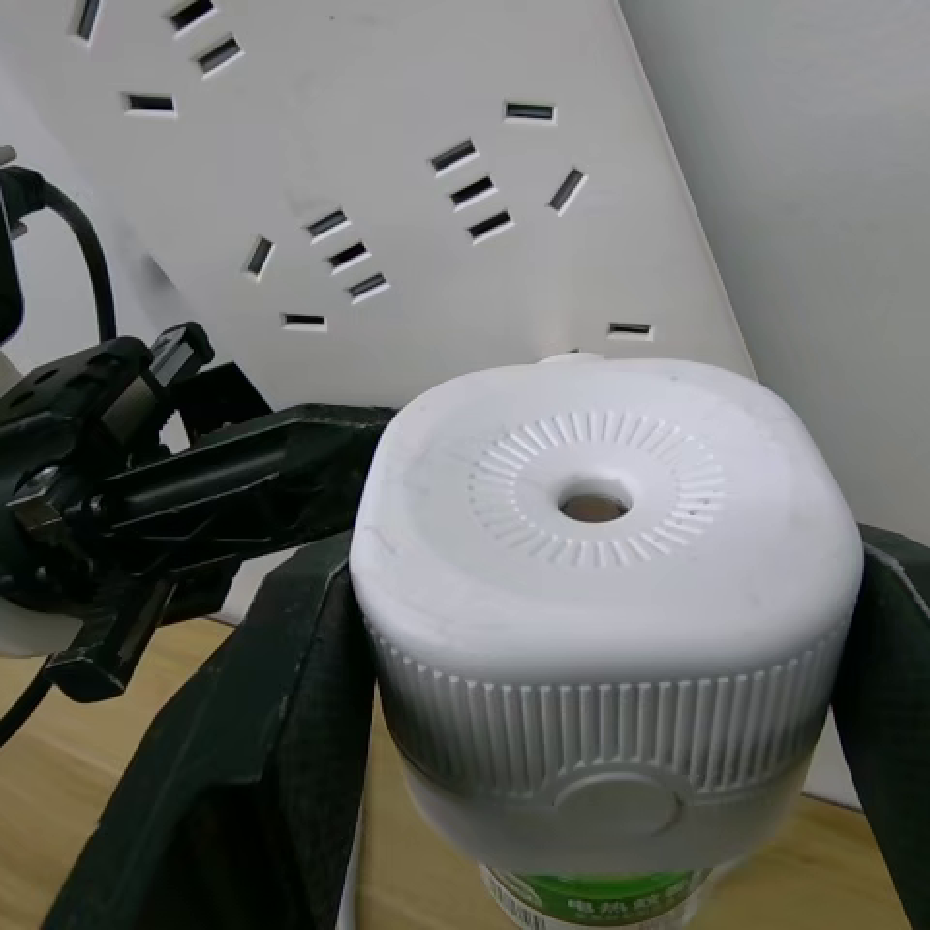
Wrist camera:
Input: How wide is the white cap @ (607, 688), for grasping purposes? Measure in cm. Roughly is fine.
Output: About 5 cm.
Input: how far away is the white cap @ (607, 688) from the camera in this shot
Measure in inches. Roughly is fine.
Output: About 3 in.
